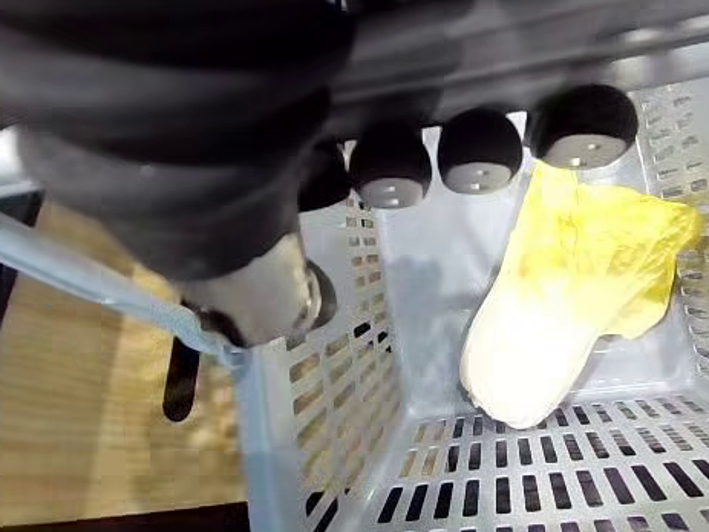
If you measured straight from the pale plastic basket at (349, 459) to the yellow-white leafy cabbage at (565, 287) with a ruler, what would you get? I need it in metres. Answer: About 0.163 metres apart.
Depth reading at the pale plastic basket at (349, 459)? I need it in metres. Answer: It's about 0.252 metres away.
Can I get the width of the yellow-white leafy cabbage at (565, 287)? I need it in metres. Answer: About 0.097 metres.
